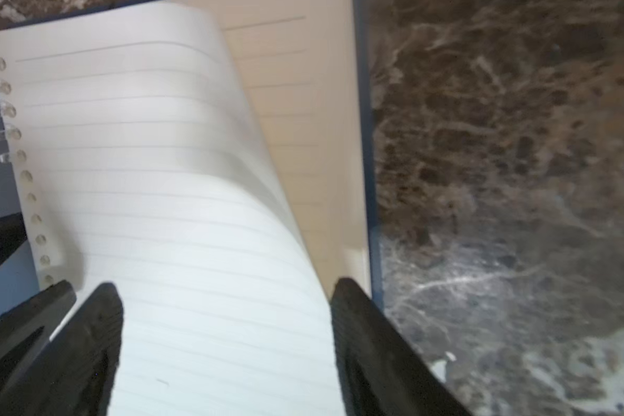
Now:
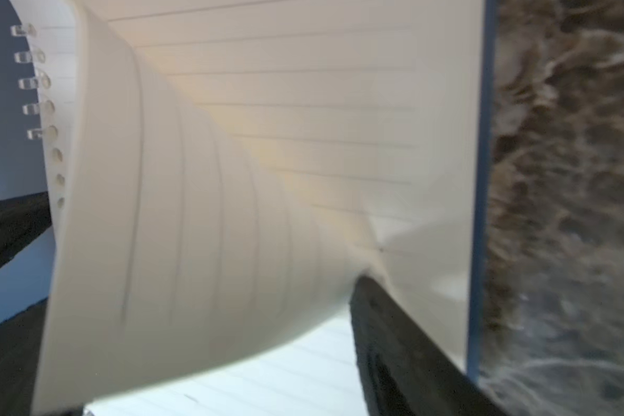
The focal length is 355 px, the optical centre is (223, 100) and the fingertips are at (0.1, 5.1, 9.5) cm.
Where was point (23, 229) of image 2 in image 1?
out of view
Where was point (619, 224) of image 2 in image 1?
[457, 167]
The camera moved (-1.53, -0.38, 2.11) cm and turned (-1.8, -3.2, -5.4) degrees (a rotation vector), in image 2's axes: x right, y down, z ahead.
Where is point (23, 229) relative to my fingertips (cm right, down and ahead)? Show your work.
Match in image 1: out of view, so can't triangulate
Depth by eye ≈ 15.0 cm
Right of the camera ≈ -8.5 cm
Down from the camera ≈ 5.1 cm
From the fingertips = (right, down, depth) - fingertips = (-8.5, 5.1, 15.0) - (0.1, 5.1, 9.5) = (-8.6, 0.0, 5.5) cm
Between the fingers? no
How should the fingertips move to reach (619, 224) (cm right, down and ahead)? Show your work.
Match in image 1: (457, 167)
Lens distortion: small
With the camera's turn undone = (457, 167) rotated by (1.8, 3.2, 5.4) degrees = (478, 181)
Shift in x = 478 - 619 = -141 px
Pixels from centre = 478 - 223 = 255 px
Depth = (focal length · move right - pixels from centre · move ahead) / shift = (355 · (-1.53) - 255 · 2.11) / (-141) = (-543.15 - 538.05) / (-141) = -1081.2 / (-141) = 7.7 cm
Right of the camera ≈ 8.6 cm
Down from the camera ≈ 2.5 cm
From the fingertips = (right, down, depth) - fingertips = (8.6, 2.5, 7.7) - (0.1, 5.1, 9.5) = (8.5, -2.6, -1.8) cm
Between the fingers? no
